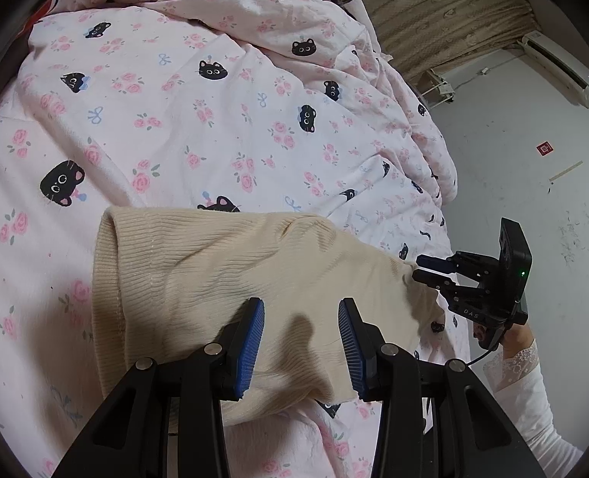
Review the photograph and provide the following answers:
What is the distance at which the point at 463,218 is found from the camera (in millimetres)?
1208

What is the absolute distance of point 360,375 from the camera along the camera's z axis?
0.221ft

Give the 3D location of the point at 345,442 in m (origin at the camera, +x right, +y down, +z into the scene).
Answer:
(0.032, 0.131, 0.107)

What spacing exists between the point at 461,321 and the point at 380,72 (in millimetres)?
618

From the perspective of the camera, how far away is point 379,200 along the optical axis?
0.310m

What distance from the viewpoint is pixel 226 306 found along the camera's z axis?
0.107 metres

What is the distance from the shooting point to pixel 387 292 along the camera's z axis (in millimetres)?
243

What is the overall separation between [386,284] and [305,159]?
6.47 inches

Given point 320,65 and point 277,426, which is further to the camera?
point 320,65

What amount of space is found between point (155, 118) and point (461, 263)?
38.1 cm

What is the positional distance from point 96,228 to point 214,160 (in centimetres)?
9.3

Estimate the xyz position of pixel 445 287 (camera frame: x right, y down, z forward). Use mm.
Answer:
(189, 59, 247)

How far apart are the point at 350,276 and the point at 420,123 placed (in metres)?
0.453

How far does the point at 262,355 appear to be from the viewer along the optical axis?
11.2cm

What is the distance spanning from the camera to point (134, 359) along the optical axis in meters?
0.072

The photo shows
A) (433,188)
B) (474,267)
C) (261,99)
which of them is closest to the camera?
(261,99)

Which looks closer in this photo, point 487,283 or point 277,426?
point 277,426

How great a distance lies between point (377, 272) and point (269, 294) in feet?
0.478

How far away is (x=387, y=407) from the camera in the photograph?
4.9cm

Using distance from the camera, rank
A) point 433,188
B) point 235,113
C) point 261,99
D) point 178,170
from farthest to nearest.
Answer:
point 433,188
point 261,99
point 235,113
point 178,170

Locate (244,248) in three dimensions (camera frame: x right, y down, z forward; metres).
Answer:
(-0.026, 0.005, 0.122)

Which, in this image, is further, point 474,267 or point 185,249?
point 474,267

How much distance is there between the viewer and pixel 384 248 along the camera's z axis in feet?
0.941
